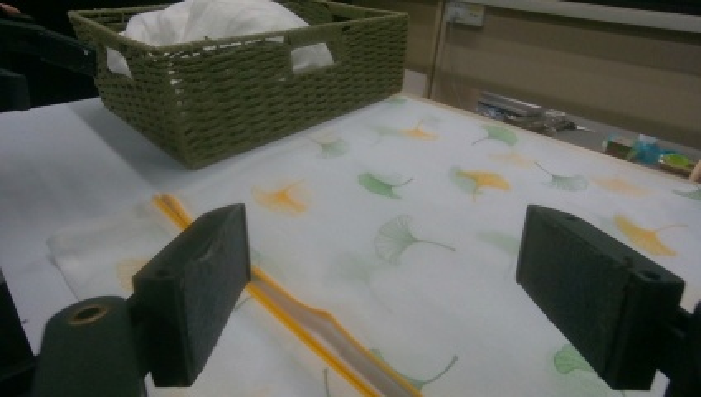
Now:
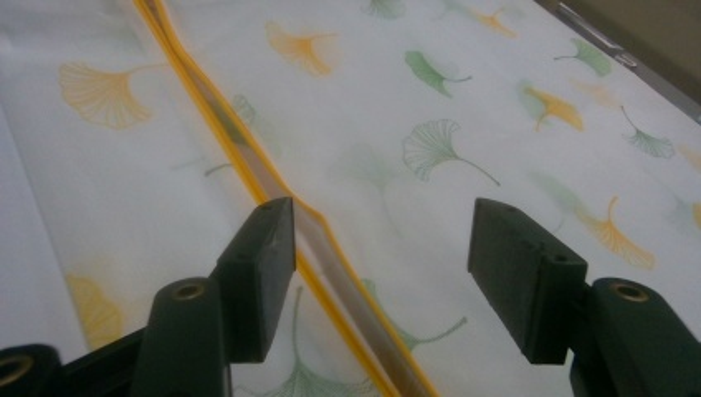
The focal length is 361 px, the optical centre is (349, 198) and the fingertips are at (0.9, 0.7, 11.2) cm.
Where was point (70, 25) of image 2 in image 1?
[115, 234]
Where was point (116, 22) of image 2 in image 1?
[146, 222]
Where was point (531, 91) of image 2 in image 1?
[461, 174]
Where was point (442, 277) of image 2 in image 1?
[432, 331]
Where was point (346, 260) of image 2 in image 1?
[354, 339]
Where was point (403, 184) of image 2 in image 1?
[382, 272]
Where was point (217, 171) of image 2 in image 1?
[243, 305]
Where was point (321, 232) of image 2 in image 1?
[330, 326]
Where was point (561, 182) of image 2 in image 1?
[504, 233]
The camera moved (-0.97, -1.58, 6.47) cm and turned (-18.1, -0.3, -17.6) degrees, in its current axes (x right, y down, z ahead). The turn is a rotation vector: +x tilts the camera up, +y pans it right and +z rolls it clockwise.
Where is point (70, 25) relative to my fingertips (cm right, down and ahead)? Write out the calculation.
Match in image 1: (115, 234)
Lens distortion: small
With the camera's turn undone = (115, 234) rotated by (18.1, 0.3, 17.6) degrees = (124, 44)
Shift in x = 124 − 70 = 54 px
Pixels from centre = 124 − 349 = -225 px
Depth = (focal length × move right − pixels from centre × move ahead) / shift = (361 × (-0.97) − (-225) × 6.47) / 54 = (-350.17 − (-1455.75)) / 54 = 1105.58 / 54 = 20.5 cm
Right of the camera ≈ -16.0 cm
Down from the camera ≈ -10.0 cm
From the fingertips = (right, down, depth) − fingertips = (-16.0, -10.0, 20.5) − (0.9, 0.7, 11.2) = (-16.9, -10.7, 9.3) cm
Would the fingertips close on that exact spot? no
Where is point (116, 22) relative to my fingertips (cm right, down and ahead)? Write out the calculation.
Match in image 1: (146, 222)
Lens distortion: small
With the camera's turn undone = (146, 222) rotated by (18.1, 0.3, 17.6) degrees = (157, 41)
Shift in x = 157 − 116 = 41 px
Pixels from centre = 157 − 349 = -192 px
Depth = (focal length × move right − pixels from centre × move ahead) / shift = (361 × (-0.97) − (-192) × 6.47) / 41 = (-350.17 − (-1242.24)) / 41 = 892.07 / 41 = 21.8 cm
Right of the camera ≈ -14.3 cm
Down from the camera ≈ -10.7 cm
From the fingertips = (right, down, depth) − fingertips = (-14.3, -10.7, 21.8) − (0.9, 0.7, 11.2) = (-15.2, -11.4, 10.6) cm
Would the fingertips close on that exact spot? no
